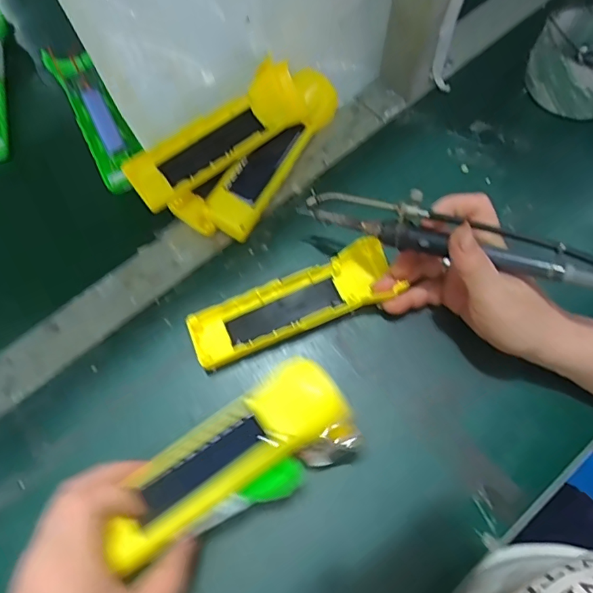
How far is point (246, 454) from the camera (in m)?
0.29
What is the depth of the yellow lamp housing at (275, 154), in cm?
42.0
